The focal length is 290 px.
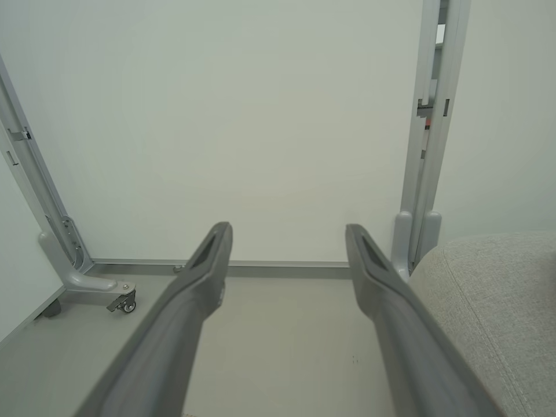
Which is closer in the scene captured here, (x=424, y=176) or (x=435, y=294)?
(x=435, y=294)

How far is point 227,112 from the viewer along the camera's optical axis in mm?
613

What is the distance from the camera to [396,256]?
70.3cm

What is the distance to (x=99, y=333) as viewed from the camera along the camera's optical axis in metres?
0.700

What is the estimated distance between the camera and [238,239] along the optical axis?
0.759 meters

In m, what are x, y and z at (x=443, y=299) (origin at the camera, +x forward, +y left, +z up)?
(0.338, -0.200, -0.109)

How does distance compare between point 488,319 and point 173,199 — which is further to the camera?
point 173,199

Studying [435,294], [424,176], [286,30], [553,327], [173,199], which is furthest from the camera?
[173,199]

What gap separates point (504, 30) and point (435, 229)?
1.327ft

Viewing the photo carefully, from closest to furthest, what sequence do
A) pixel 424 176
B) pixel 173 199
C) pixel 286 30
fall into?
pixel 286 30, pixel 424 176, pixel 173 199

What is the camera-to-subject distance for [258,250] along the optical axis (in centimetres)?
77.0

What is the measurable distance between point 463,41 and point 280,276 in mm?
682

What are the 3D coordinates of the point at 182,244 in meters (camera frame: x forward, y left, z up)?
(0.793, 0.265, -0.102)

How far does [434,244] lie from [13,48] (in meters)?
1.056

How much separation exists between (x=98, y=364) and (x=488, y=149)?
3.159 feet

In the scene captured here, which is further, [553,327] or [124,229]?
[124,229]

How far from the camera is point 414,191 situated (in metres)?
0.641

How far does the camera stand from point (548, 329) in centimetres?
24.3

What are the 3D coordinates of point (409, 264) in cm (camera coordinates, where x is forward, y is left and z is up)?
(70.2, -32.9, -13.9)

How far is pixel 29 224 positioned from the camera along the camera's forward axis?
0.656 meters

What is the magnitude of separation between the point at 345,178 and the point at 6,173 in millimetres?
756

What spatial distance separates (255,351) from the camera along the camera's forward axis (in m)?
0.616

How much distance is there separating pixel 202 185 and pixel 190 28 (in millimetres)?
336
